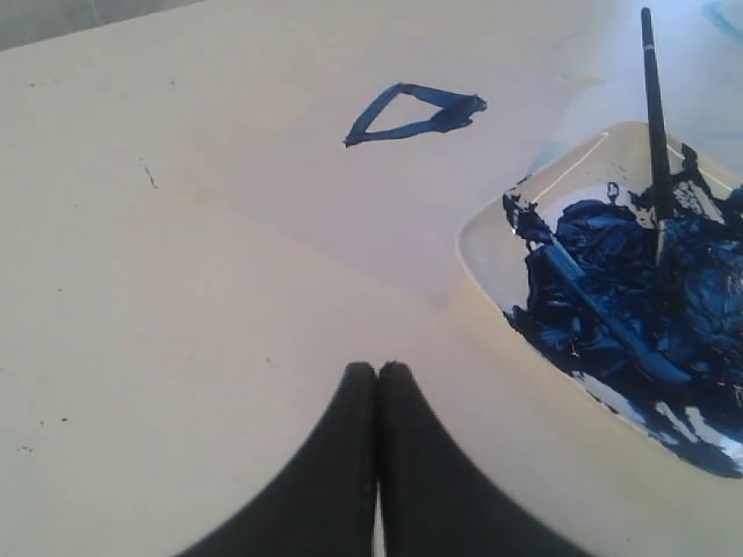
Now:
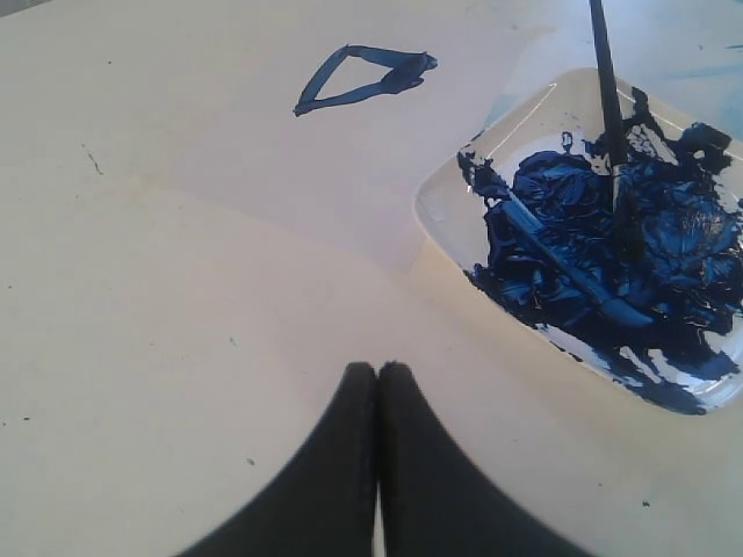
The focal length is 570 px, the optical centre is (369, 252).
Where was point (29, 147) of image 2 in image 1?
[93, 158]
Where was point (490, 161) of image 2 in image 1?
[534, 206]
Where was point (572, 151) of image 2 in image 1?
[618, 202]
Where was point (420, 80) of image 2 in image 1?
[469, 121]
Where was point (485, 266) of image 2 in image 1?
[524, 309]
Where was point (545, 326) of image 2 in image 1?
[581, 375]
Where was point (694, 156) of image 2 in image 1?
[741, 216]
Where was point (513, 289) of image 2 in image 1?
[551, 334]
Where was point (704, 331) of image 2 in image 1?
[741, 393]
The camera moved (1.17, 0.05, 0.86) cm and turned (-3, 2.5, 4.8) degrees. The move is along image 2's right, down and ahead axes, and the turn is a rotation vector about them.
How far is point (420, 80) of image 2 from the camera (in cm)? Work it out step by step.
Match in image 1: (469, 121)
Lens distortion: small
Corrected for the turn = (469, 121) rotated by (3, -2.5, -4.8) degrees = (432, 83)
Shift in x = 432 − 420 = 12 px
Pixels from centre = 432 − 369 = 63 px
Depth = (focal length × move right − pixels from centre × move ahead) ÷ shift = (570 × 1.17 − 63 × 0.86) ÷ 12 = (666.9 − 54.18) ÷ 12 = 612.72 ÷ 12 = 51.1 cm
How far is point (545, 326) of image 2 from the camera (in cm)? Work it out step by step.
Match in image 1: (581, 375)
Lens distortion: small
Corrected for the turn = (581, 375) rotated by (3, -2.5, -4.8) degrees = (559, 326)
Shift in x = 559 − 545 = 14 px
Pixels from centre = 559 − 369 = 190 px
Depth = (focal length × move right − pixels from centre × move ahead) ÷ shift = (570 × 1.17 − 190 × 0.86) ÷ 14 = (666.9 − 163.4) ÷ 14 = 503.5 ÷ 14 = 36.0 cm
